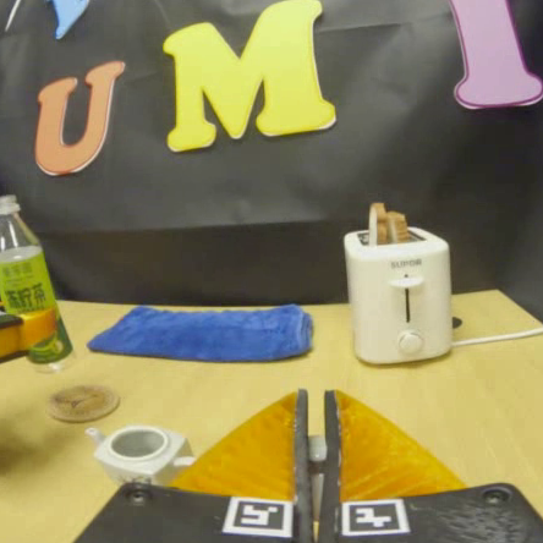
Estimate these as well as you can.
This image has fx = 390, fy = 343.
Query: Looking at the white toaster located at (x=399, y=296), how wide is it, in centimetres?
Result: 12.3 cm.
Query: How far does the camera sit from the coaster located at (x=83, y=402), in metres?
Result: 0.344 m.
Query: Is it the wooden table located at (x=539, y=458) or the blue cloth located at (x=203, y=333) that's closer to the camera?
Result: The wooden table.
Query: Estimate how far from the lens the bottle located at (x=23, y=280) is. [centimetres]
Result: 26.2 cm.
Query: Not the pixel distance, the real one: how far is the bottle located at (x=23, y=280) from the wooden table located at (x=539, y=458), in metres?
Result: 0.464 m.
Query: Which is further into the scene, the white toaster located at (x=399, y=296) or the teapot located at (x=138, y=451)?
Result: The white toaster.
